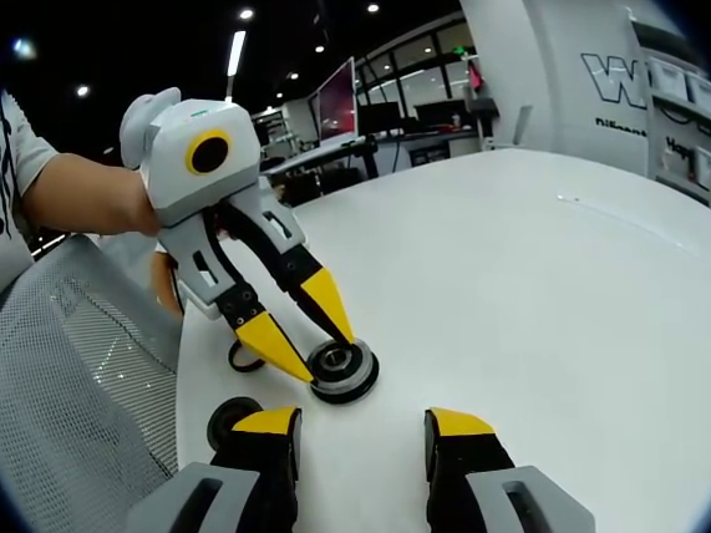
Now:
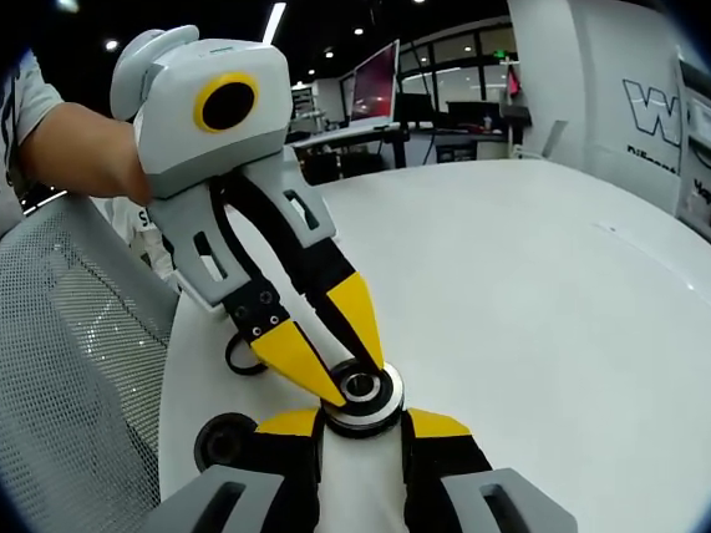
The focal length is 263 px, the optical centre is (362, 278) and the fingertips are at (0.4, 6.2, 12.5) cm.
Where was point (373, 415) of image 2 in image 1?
[347, 380]
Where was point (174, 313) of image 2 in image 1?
[181, 328]
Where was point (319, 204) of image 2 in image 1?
[291, 219]
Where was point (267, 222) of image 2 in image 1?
[252, 238]
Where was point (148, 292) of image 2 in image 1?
[155, 316]
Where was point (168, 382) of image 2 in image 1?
[182, 386]
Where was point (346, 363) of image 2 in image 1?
[326, 343]
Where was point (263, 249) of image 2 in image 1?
[250, 260]
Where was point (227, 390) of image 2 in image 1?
[232, 384]
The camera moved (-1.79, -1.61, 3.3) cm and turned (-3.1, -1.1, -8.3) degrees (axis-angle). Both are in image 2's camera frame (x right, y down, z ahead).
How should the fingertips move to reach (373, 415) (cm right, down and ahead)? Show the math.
Match in image 1: (347, 380)
Lens distortion: too large to triangulate
Depth by eye: about 11.1 cm
Right of the camera: about 0.5 cm
Down from the camera: about 6.3 cm
Offset = (right, down, depth) - fingertips = (0.5, 6.3, 11.1) - (0.4, 6.2, 12.5) = (0.1, 0.1, -1.4) cm
Between the fingers? yes
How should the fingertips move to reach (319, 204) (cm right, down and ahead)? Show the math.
Match in image 1: (291, 219)
Lens distortion: too large to triangulate
Depth by eye: about 13.1 cm
Right of the camera = (x - centre x) * depth / focal length = (319 - 362) * 13.1 / 263 = -2.1 cm
Down from the camera = (y - centre y) * depth / focal length = (204 - 278) * 13.1 / 263 = -3.7 cm
Offset = (right, down, depth) - fingertips = (-2.1, -3.7, 13.1) - (0.4, 6.2, 12.5) = (-2.5, -9.9, 0.6) cm
Between the fingers? no
